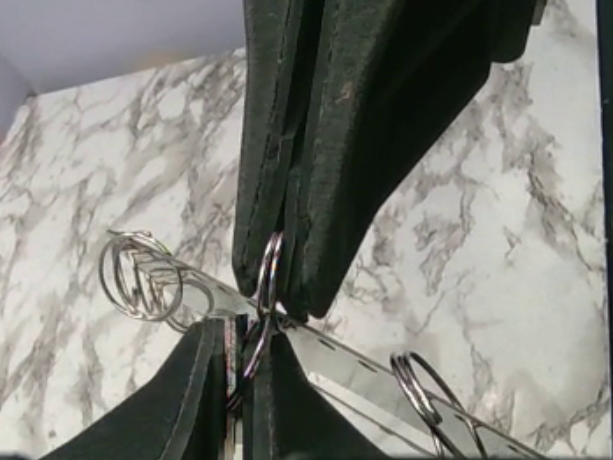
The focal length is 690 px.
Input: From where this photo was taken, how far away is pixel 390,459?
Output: 37 mm
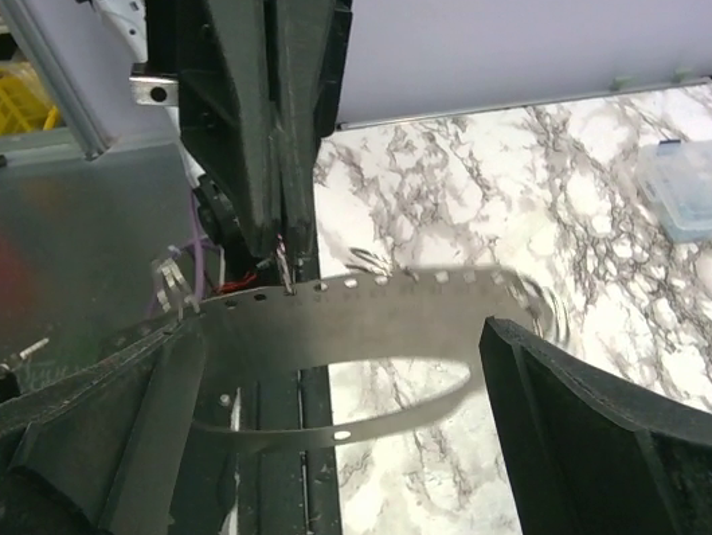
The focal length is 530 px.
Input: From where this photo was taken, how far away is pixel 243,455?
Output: 506 mm
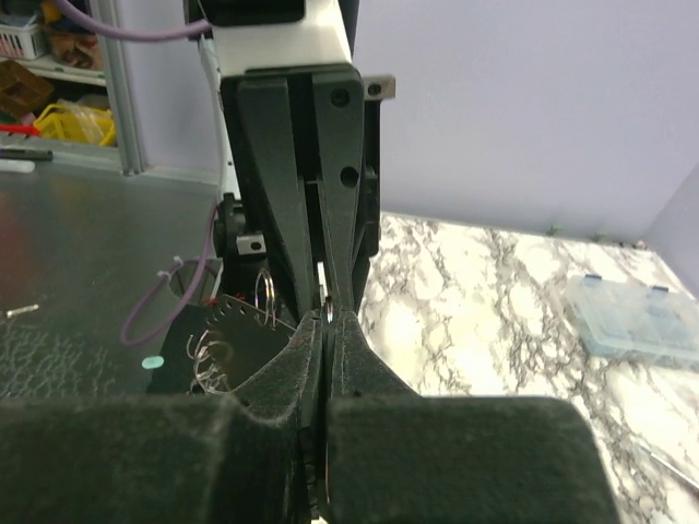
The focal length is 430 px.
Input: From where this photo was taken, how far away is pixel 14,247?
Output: 589 mm
